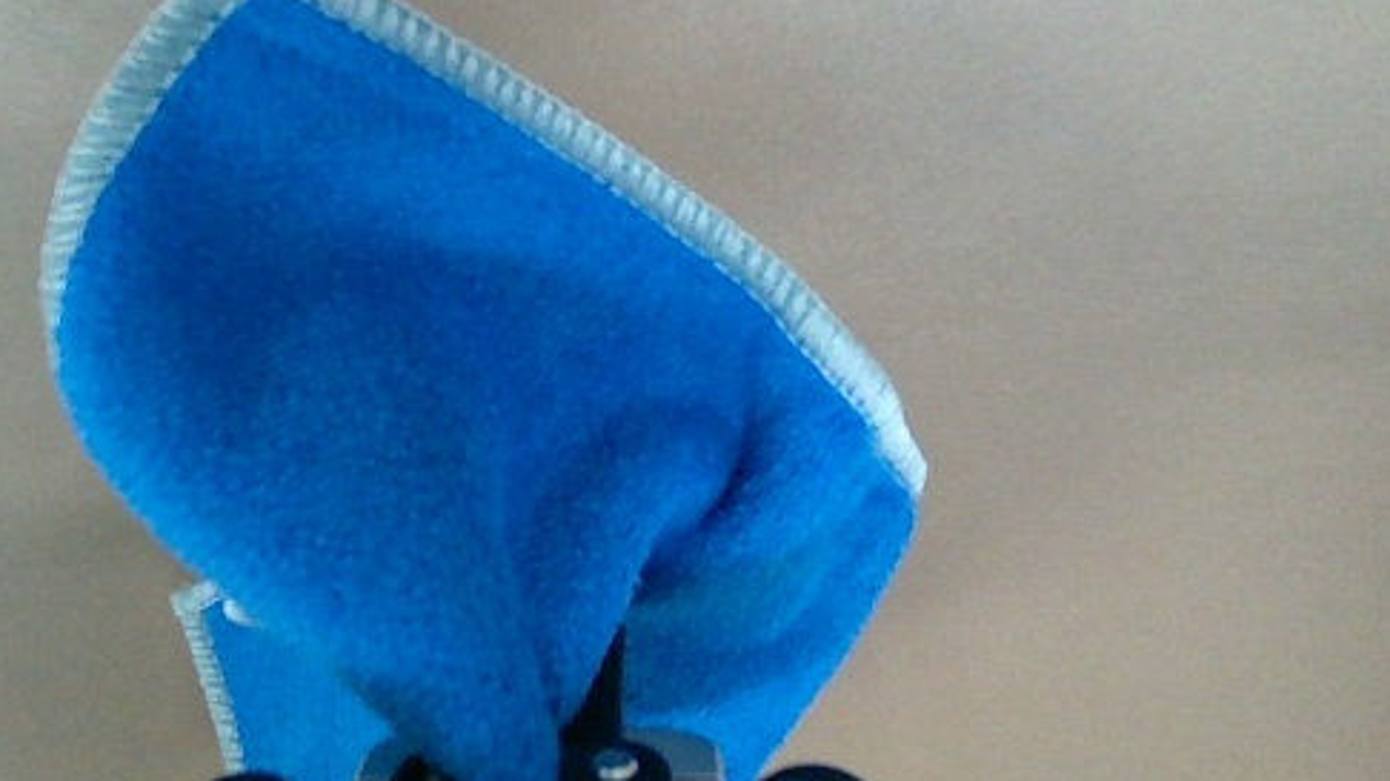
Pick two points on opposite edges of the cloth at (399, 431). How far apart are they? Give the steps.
Actual size ≈ 13.6 cm
Endpoints: (55, 189), (801, 714)
Size in pixels = √((801 − 55)² + (714 − 189)²) = 912 px
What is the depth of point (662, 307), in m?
0.146
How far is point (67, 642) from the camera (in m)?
0.290
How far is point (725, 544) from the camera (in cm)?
14.9
